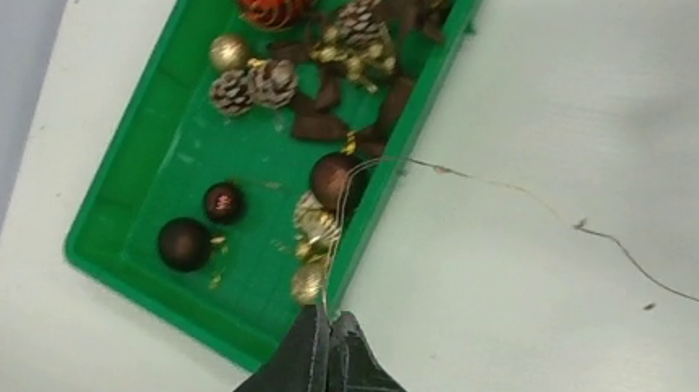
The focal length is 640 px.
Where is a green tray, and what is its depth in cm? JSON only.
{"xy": [172, 148], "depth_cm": 59.3}
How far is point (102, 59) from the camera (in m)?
0.650
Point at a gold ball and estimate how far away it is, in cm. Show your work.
Pixel: (229, 51)
Edge pixels: (209, 55), (249, 48)
Span in pixels = √((249 − 209)² + (55 − 48)²) = 41 px
Physical span ≈ 3.6 cm
Depth = focal length × physical span / span in pixels = 640 × 3.6 / 41 = 56.2 cm
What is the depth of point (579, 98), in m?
0.472
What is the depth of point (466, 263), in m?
0.484
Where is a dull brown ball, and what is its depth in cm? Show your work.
Pixel: (334, 177)
Edge pixels: (324, 207), (351, 154)
Span in pixels = √((351 − 324)² + (207 − 154)²) = 59 px
Physical span ≈ 4.5 cm
Depth = focal length × physical span / span in pixels = 640 × 4.5 / 59 = 48.8 cm
